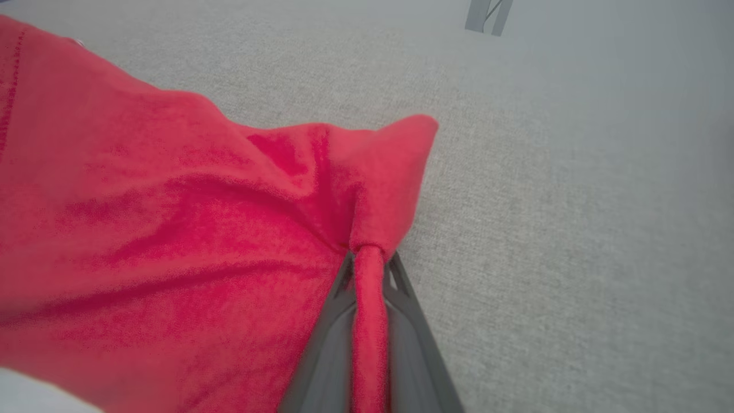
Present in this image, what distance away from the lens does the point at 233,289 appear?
0.326 feet

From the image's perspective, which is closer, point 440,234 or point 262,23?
point 440,234

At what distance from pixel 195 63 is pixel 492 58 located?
0.796ft

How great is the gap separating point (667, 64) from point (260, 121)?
67.4cm

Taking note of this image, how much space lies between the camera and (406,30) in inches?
10.74

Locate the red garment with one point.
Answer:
(172,241)

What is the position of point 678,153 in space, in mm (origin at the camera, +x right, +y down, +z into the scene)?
(201, -49, 174)

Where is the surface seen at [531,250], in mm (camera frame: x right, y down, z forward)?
(70, 9, 121)

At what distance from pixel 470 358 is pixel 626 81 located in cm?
29.2

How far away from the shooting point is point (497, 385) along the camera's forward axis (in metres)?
0.094

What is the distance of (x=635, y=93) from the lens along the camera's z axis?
0.224 metres

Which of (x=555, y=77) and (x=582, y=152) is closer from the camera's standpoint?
(x=582, y=152)

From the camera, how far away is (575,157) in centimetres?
16.1

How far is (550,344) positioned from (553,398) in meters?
0.018

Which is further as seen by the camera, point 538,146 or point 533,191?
point 538,146

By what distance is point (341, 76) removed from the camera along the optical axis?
20.6cm

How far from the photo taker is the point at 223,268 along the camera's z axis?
0.332 ft

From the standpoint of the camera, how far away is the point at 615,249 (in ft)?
0.406
